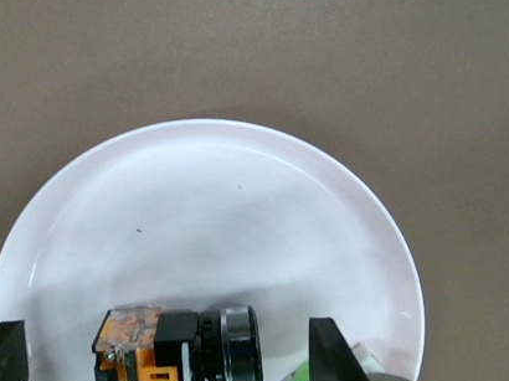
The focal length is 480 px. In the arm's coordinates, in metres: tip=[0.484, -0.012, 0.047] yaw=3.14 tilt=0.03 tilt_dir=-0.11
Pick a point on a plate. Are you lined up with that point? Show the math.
Plate: pixel (184, 214)
Where the gripper would land: (177, 272)
Error right in the picture ≈ 0.003 m
Error up in the picture ≈ 0.028 m
Picture right, in the arm's axes = (cos(yaw), sin(yaw)) = (cos(3.14), sin(3.14)) = (-1.000, 0.002)
Picture up, in the arm's axes = (-sin(yaw), cos(yaw)) = (-0.002, -1.000)
Move = error right × picture right + error up × picture up = 0.003 × (-1.000, 0.002) + 0.028 × (-0.002, -1.000) = (-0.003, -0.028) m
Target = tip + move = (0.484, -0.012) + (-0.003, -0.028) = (0.481, -0.040) m
Length of the move = √((-0.003)² + (-0.028)²) = 0.028 m
Lined up (within 0.02 m)? 0.028 ≥ 0.02, so no
